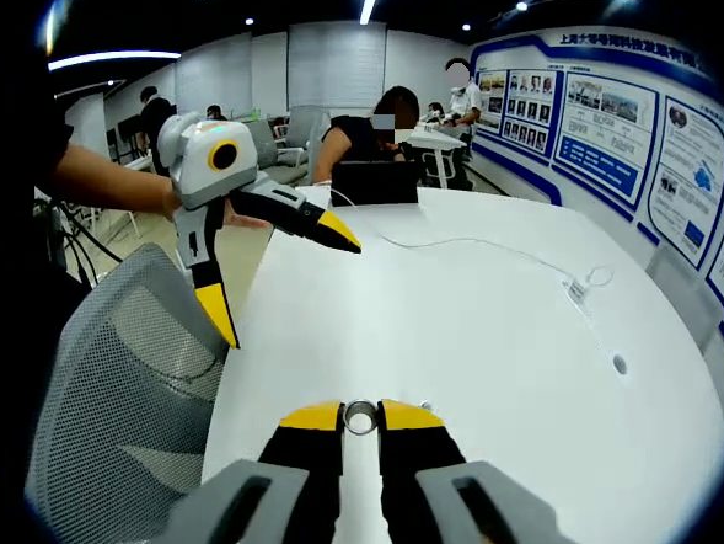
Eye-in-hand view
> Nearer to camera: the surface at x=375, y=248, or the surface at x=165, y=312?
Pretty sure it's the surface at x=165, y=312.
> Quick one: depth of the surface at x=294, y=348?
29.5 cm or so.
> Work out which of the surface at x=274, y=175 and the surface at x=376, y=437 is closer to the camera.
Should be the surface at x=376, y=437.
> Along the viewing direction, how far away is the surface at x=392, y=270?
I'd say 42.4 cm.
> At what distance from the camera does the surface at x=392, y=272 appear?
Around 41.9 cm.
